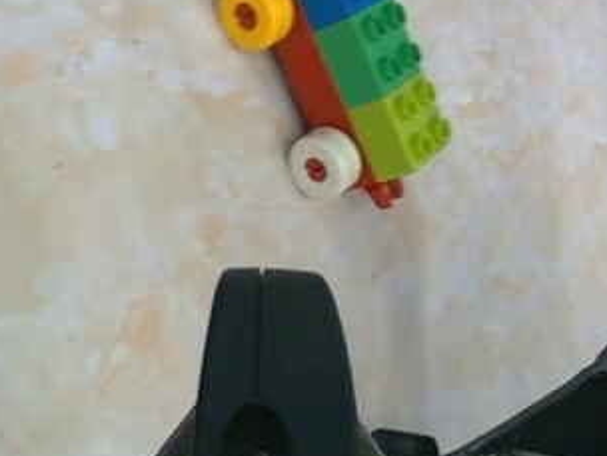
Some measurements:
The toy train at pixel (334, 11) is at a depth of 0.328 meters.
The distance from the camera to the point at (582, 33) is 0.597 meters.
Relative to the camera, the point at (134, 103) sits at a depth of 0.303 meters.
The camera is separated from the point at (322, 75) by 0.344 meters.
